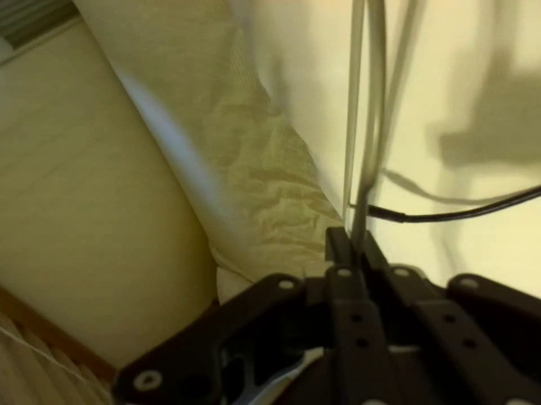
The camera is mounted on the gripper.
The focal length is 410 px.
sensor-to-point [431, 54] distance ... 21.8 centimetres
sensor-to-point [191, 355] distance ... 9.3 centimetres
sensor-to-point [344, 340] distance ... 9.0 centimetres
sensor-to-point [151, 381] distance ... 8.5 centimetres
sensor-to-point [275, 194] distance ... 87.2 centimetres
